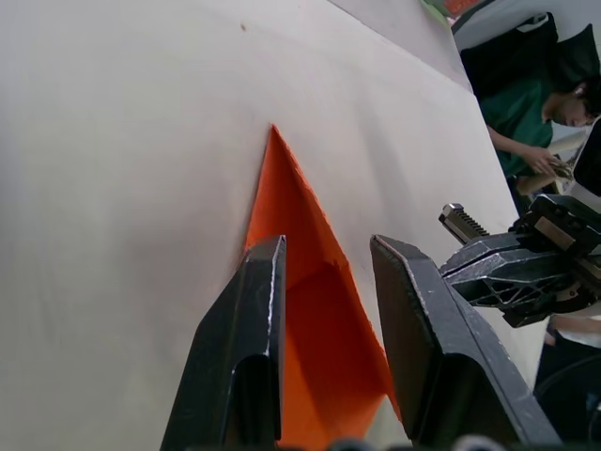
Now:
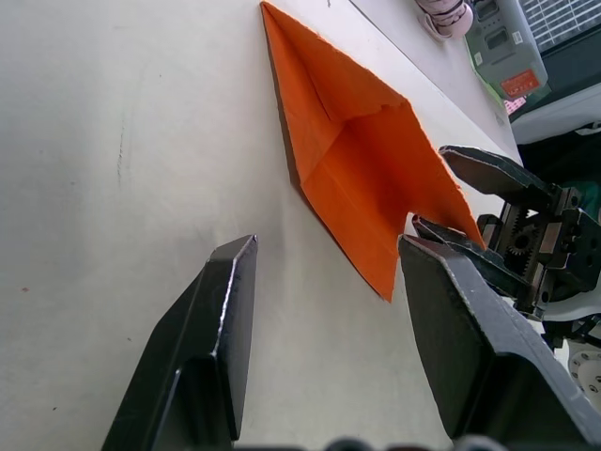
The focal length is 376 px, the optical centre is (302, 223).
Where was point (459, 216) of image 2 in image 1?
moved
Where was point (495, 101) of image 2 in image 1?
[438, 21]
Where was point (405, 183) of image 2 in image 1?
moved
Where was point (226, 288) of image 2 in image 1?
on the gripper
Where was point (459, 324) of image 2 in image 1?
on the gripper
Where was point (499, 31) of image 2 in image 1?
out of view
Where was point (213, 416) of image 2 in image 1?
on the gripper
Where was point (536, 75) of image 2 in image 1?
out of view
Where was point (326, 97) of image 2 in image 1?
moved
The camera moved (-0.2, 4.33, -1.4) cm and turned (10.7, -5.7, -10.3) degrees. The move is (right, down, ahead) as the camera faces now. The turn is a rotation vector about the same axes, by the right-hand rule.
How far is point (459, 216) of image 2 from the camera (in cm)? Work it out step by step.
Same point in image 1: it moved, so can't triangulate
Estimated depth ≈ 18.4 cm
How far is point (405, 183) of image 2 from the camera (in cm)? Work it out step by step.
Same point in image 1: it moved, so can't triangulate
Estimated depth ≈ 19.1 cm
